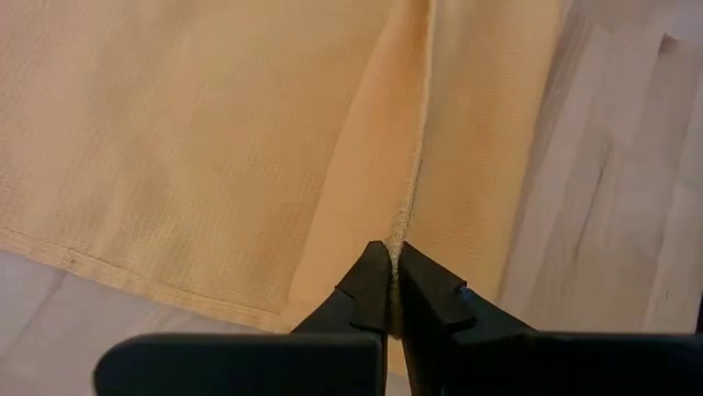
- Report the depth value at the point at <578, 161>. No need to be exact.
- 31 cm
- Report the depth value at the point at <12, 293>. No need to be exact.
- 21 cm
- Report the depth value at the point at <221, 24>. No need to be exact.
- 25 cm
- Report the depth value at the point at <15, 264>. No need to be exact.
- 21 cm
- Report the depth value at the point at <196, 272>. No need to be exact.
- 22 cm
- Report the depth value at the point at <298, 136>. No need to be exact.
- 25 cm
